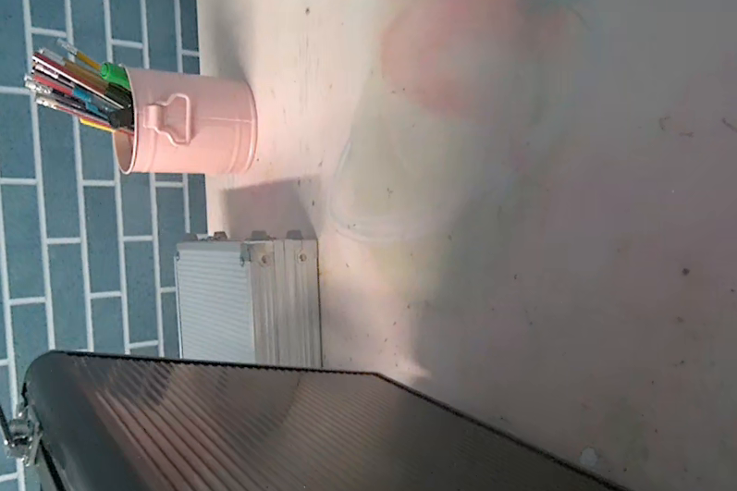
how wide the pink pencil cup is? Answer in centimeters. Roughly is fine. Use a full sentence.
Width-wise, the pink pencil cup comes in at 11 cm.
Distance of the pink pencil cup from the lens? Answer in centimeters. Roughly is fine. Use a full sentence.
The depth of the pink pencil cup is 57 cm.
